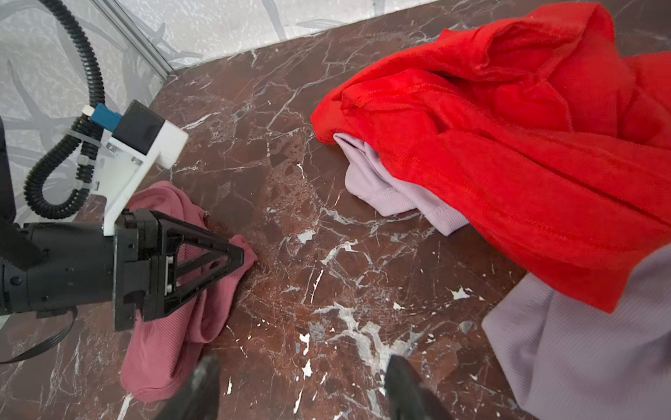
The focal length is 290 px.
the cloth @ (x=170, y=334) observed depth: 26.6 cm
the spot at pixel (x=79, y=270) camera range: 18.0 cm
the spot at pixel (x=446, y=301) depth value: 25.6 cm
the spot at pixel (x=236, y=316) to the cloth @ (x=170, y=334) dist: 6.7 cm
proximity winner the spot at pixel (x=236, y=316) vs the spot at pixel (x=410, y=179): the spot at pixel (x=410, y=179)
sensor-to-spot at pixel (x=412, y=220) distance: 29.9 cm
